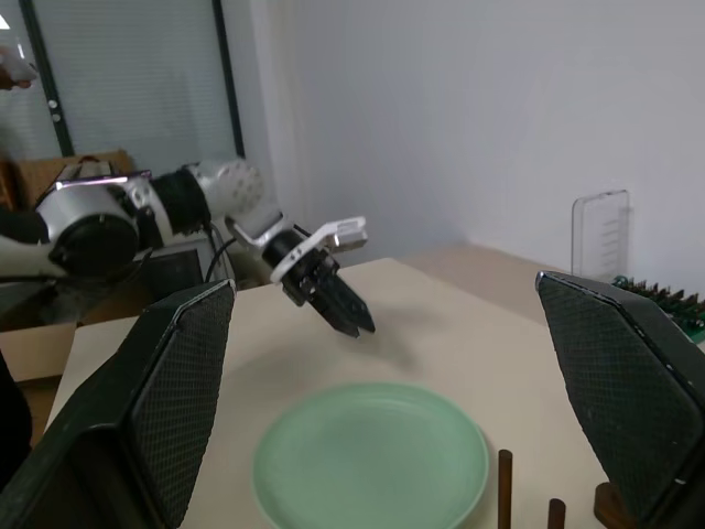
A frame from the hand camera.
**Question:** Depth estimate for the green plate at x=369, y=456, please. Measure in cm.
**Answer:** 37.1

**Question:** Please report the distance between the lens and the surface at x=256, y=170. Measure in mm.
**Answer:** 466

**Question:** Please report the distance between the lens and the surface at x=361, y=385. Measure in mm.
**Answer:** 443

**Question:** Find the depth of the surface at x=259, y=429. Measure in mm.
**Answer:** 423

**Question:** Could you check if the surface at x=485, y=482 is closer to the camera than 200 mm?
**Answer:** nope

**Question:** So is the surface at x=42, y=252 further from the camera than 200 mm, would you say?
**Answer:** yep

